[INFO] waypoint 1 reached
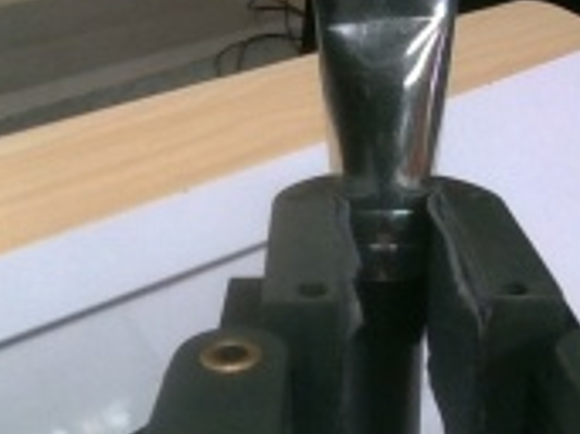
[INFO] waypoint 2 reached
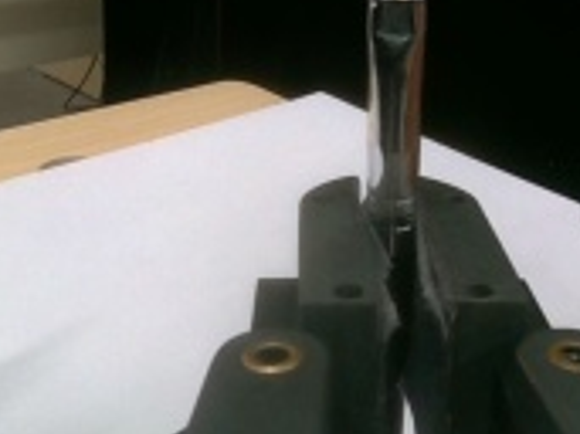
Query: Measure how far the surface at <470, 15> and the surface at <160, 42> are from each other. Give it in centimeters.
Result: 61 cm
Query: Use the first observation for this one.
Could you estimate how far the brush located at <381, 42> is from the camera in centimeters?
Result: 8 cm
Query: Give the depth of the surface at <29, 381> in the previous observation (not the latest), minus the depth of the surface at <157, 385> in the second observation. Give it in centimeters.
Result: -10 cm
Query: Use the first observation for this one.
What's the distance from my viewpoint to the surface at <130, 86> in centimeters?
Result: 165 cm
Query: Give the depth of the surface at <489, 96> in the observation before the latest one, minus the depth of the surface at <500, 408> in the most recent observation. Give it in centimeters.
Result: 32 cm
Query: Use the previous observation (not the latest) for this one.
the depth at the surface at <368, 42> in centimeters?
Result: 8 cm
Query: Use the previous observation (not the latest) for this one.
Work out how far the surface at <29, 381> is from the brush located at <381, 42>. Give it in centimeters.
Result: 18 cm
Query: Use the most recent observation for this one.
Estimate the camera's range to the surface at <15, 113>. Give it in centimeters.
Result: 206 cm
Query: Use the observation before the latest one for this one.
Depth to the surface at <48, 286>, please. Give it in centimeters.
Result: 25 cm
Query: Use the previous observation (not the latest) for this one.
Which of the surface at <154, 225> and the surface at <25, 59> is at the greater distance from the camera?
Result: The surface at <25, 59>
